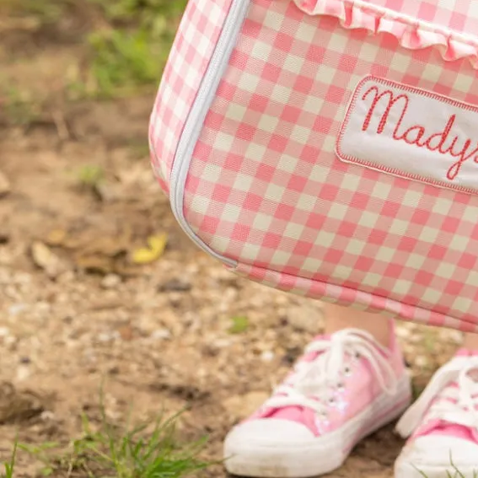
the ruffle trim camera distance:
38.1 in
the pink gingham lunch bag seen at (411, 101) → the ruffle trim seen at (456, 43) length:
1.6 in
